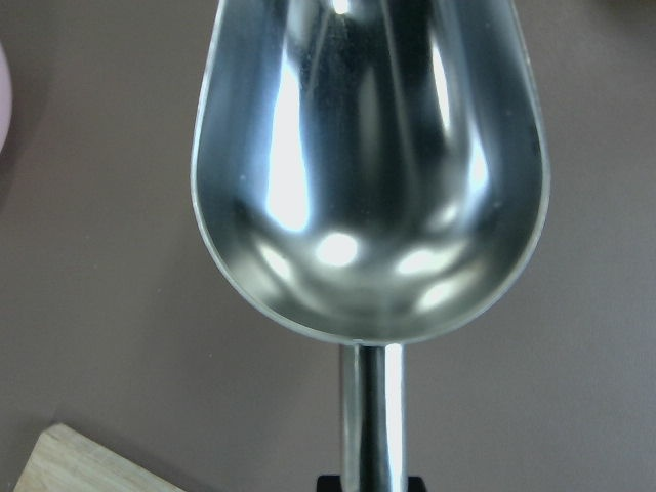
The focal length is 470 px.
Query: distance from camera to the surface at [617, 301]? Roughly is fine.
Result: 29cm
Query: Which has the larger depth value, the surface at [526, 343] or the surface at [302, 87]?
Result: the surface at [526, 343]
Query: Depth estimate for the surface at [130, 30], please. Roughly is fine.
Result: 32cm
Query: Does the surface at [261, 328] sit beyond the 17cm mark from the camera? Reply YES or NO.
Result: YES
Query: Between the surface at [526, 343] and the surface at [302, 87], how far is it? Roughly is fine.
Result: 23cm
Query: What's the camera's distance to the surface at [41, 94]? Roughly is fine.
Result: 32cm
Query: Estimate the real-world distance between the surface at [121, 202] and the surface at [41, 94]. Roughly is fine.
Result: 9cm
